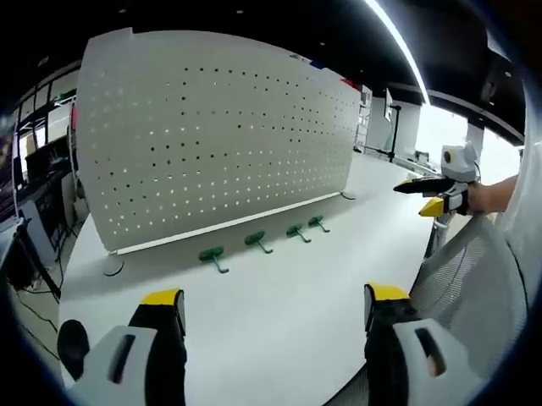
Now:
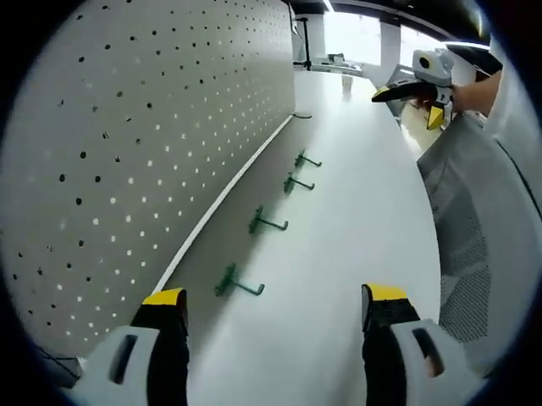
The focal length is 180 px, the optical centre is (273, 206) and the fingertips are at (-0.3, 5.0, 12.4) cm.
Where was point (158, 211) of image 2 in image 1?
[203, 197]
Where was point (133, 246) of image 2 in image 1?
[178, 203]
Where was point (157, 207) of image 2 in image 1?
[204, 195]
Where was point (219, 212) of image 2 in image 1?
[235, 226]
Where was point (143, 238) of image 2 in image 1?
[186, 204]
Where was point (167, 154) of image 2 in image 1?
[223, 171]
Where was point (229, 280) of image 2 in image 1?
[212, 257]
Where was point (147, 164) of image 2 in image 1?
[211, 170]
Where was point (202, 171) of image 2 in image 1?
[241, 194]
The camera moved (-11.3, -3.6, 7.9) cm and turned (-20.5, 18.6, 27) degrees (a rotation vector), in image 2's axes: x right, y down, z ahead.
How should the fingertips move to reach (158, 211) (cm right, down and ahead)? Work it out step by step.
Match in image 1: (203, 197)
Lens distortion: too large to triangulate
Estimated depth ≈ 16.8 cm
Right of the camera ≈ -12.6 cm
Down from the camera ≈ 0.5 cm
Offset = (right, down, depth) - fingertips = (-12.6, 0.5, 16.8) - (-0.3, 5.0, 12.4) = (-12.3, -4.5, 4.4) cm
Would closing now pinch that exact spot? no
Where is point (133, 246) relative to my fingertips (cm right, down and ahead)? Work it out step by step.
Match in image 1: (178, 203)
Lens distortion: too large to triangulate
Estimated depth ≈ 14.0 cm
Right of the camera ≈ -14.4 cm
Down from the camera ≈ 4.1 cm
Offset = (right, down, depth) - fingertips = (-14.4, 4.1, 14.0) - (-0.3, 5.0, 12.4) = (-14.1, -0.9, 1.6) cm
Would closing now pinch that exact spot? no
